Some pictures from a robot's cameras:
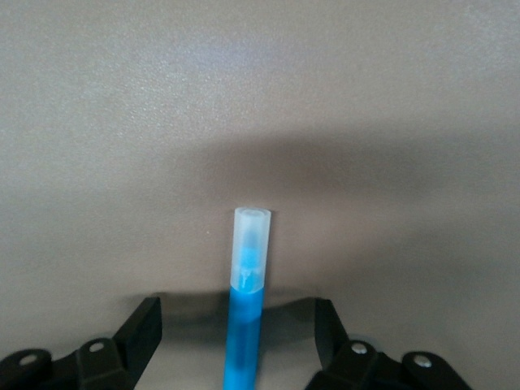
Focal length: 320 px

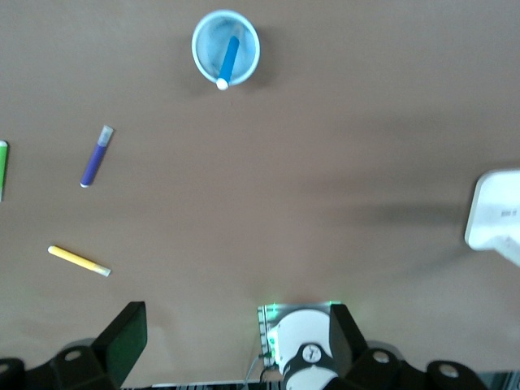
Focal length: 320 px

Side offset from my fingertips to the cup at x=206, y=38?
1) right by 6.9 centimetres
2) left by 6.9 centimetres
2)
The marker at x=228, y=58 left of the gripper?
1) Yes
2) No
1)
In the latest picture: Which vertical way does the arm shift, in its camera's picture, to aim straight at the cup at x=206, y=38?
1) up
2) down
1)
